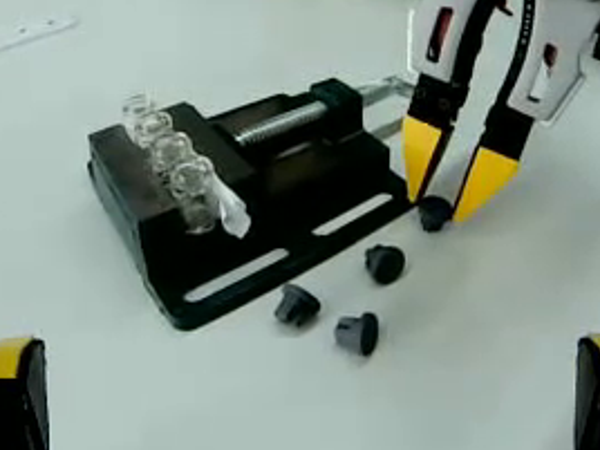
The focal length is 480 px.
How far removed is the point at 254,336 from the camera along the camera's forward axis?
20.3cm

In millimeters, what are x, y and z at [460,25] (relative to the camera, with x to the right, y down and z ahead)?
(75, -90, 196)

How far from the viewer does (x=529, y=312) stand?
21.2 centimetres

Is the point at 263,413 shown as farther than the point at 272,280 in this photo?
No

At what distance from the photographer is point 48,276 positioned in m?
0.218

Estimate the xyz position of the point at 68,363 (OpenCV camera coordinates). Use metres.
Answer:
(-0.100, 0.064, 0.184)

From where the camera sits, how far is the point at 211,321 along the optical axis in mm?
207

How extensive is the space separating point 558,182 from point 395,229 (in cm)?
13.0

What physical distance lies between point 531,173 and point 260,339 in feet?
0.690

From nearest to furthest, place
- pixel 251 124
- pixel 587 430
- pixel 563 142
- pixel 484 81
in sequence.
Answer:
1. pixel 587 430
2. pixel 251 124
3. pixel 563 142
4. pixel 484 81

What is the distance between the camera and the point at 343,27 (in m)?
0.462

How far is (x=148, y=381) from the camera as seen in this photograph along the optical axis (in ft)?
0.602

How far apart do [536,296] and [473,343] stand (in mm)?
48

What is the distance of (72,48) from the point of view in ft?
1.370

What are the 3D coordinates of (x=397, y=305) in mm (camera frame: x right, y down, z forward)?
(45, 39, 218)

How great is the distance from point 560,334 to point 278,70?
0.299 metres

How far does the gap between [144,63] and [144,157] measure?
8.43 inches

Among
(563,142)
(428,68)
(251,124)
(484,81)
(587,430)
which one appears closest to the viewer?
(587,430)

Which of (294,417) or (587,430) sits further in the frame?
(294,417)

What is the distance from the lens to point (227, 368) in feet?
0.627

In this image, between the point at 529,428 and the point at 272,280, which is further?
the point at 272,280

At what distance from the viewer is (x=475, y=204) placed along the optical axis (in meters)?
0.225

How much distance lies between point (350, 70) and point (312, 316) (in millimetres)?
251
